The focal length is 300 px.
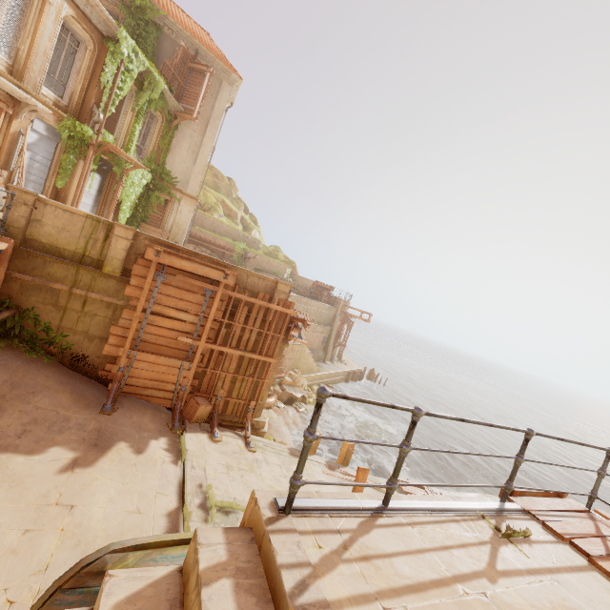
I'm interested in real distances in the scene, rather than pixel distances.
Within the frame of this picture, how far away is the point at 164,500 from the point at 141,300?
5.28 metres

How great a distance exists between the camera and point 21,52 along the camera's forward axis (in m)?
10.8

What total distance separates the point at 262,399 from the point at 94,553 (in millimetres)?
7655

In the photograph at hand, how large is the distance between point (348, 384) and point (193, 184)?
25405mm

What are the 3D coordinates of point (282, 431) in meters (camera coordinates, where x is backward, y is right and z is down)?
(-17.36, -1.27, 7.19)

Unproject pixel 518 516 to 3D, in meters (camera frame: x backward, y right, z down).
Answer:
(-3.63, 2.55, 2.52)

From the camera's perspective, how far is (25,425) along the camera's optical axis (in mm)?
6473

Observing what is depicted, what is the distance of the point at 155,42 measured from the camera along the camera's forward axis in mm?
17125

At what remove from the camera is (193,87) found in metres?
18.7

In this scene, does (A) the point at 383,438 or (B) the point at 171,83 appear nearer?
(B) the point at 171,83

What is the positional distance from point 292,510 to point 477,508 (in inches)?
91.6

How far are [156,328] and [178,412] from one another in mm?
2676

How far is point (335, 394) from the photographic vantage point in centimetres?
244

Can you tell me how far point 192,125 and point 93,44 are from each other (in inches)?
272

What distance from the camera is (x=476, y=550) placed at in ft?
8.95

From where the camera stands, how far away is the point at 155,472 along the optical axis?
6.93 meters

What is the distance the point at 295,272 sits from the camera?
38.2 metres

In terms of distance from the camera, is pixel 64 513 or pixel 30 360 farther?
pixel 30 360

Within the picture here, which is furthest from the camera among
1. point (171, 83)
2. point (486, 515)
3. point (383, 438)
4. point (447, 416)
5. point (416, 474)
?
point (383, 438)

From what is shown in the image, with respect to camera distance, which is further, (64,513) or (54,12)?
(54,12)

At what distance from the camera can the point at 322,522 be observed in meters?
2.41

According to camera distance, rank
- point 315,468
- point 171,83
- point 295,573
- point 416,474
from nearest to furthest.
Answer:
point 295,573
point 315,468
point 171,83
point 416,474

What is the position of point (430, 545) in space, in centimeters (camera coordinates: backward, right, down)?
(-258, 106, 203)
